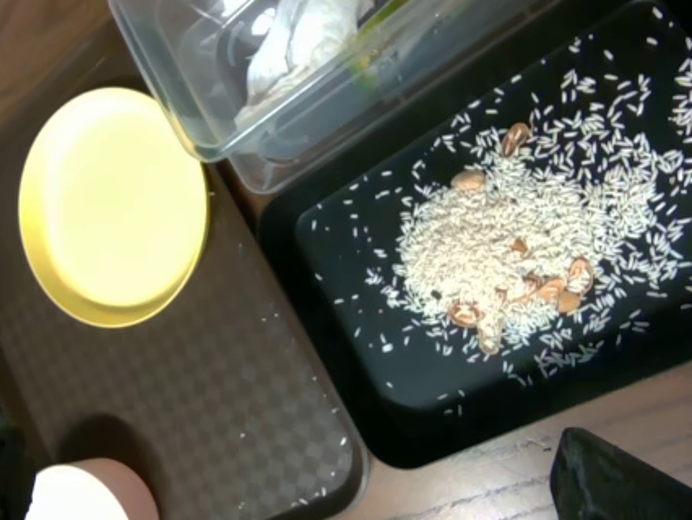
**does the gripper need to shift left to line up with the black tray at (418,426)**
no

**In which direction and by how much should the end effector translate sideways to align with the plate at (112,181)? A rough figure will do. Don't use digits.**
one hundred forty-two millimetres left

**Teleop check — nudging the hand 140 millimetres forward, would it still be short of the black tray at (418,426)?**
yes

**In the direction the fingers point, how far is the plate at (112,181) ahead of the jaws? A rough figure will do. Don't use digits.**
three hundred forty-seven millimetres

